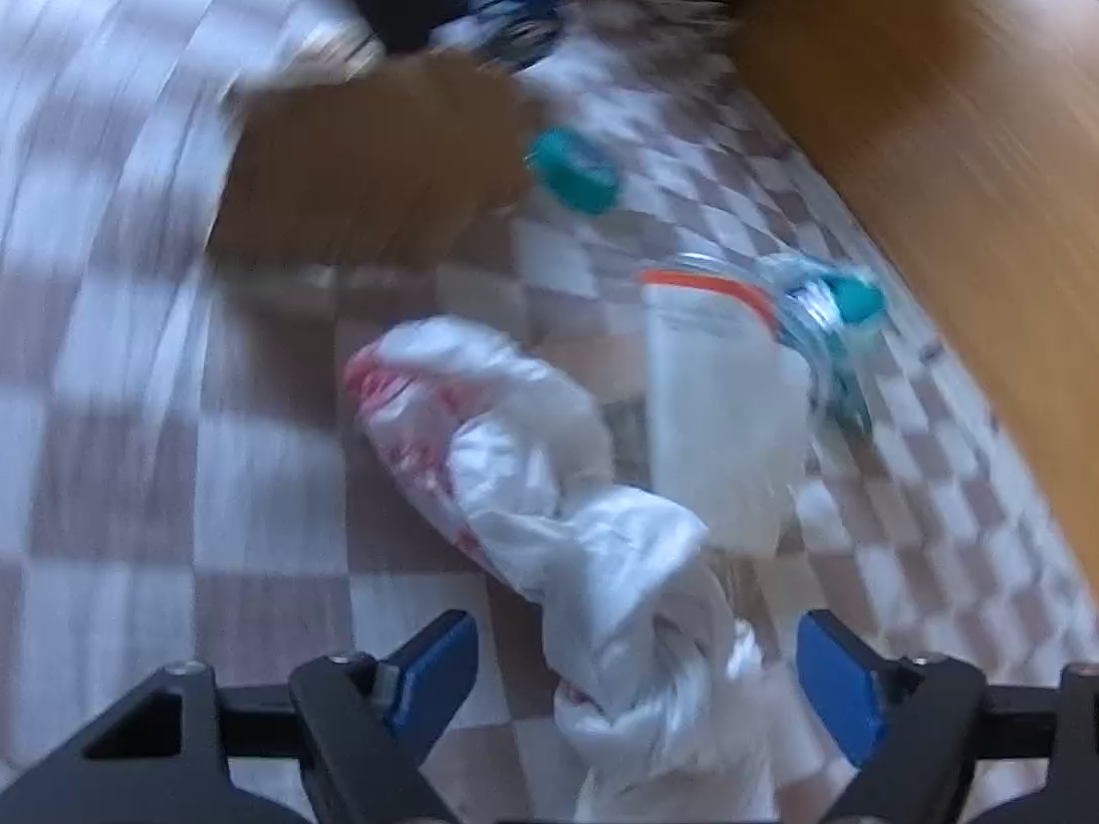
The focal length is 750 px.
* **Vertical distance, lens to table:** 15.0 centimetres
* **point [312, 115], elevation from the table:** 4.5 centimetres
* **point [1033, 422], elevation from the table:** 6.2 centimetres
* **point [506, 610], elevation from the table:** 0.0 centimetres
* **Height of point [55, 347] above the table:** 0.0 centimetres
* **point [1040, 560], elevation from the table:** 2.4 centimetres
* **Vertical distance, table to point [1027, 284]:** 11.3 centimetres
